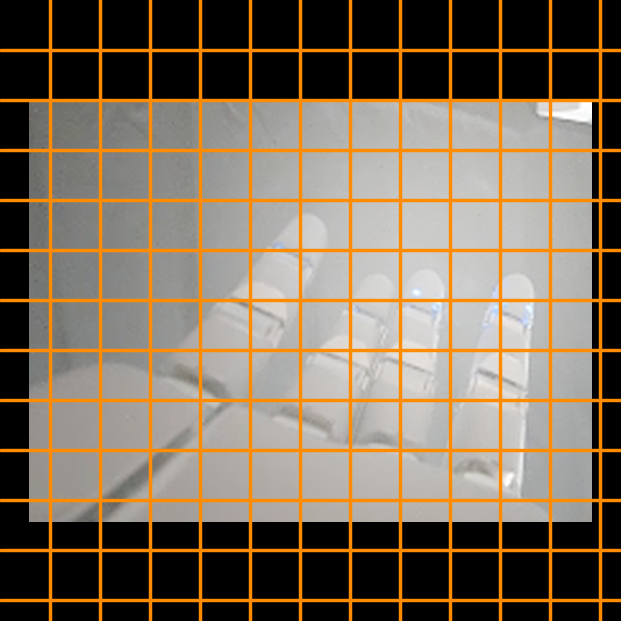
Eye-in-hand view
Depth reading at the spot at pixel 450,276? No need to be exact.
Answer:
Around 62 cm.
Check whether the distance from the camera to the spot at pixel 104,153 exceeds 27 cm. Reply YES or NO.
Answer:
YES.
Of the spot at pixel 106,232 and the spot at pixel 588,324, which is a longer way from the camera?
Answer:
The spot at pixel 588,324.
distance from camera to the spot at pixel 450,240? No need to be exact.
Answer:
Around 61 cm.
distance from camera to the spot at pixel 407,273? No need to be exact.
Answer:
Around 59 cm.
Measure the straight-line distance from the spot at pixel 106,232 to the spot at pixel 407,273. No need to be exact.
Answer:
Around 28 cm.
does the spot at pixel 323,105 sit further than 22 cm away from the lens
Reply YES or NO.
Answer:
YES.
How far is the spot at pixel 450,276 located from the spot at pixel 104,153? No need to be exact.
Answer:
Around 35 cm.
